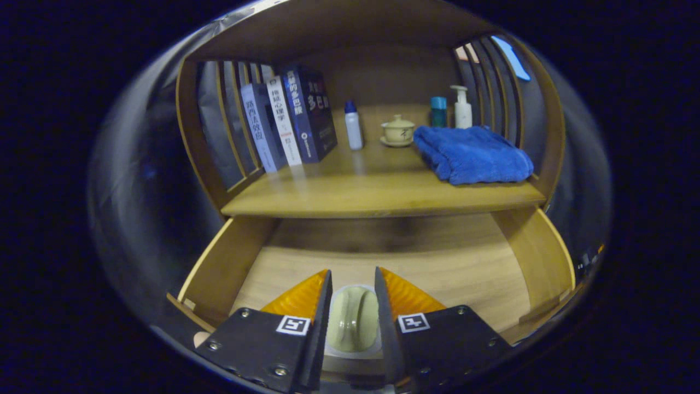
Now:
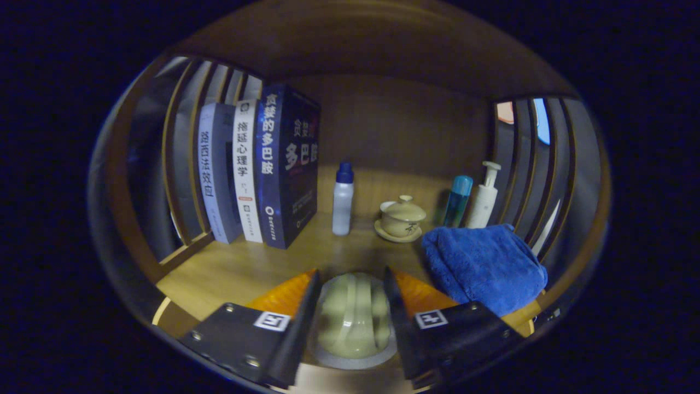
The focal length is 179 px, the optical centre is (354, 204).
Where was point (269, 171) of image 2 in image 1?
[300, 111]
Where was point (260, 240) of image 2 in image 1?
[299, 162]
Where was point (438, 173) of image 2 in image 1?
[423, 102]
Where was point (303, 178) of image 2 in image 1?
[323, 117]
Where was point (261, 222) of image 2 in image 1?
[299, 147]
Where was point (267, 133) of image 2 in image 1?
[293, 92]
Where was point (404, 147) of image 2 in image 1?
[390, 87]
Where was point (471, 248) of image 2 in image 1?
[444, 134]
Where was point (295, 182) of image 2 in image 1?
[318, 120]
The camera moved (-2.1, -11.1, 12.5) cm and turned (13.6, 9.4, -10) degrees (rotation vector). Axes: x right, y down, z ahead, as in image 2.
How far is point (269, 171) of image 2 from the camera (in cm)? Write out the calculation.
Match in image 1: (300, 111)
Lens distortion: too large to triangulate
Depth by eye ≈ 20.9 cm
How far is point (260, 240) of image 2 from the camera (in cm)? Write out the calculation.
Match in image 1: (299, 162)
Lens distortion: too large to triangulate
Depth by eye ≈ 25.5 cm
